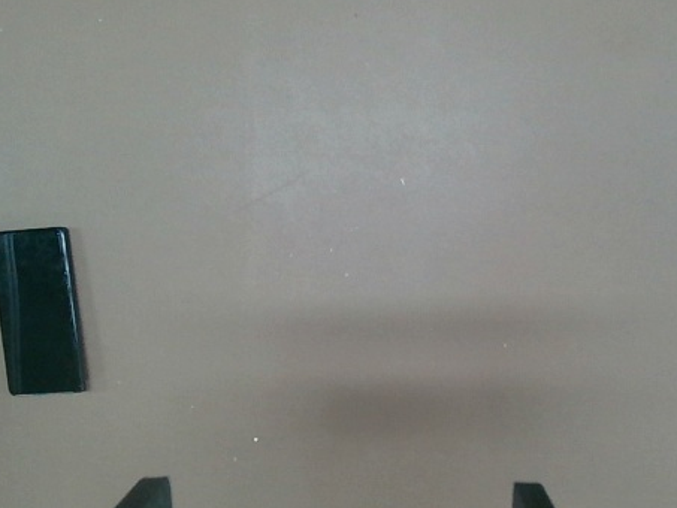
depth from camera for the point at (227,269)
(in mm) 553 millimetres
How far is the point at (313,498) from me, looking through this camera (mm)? 561 millimetres
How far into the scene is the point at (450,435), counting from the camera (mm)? 545 millimetres
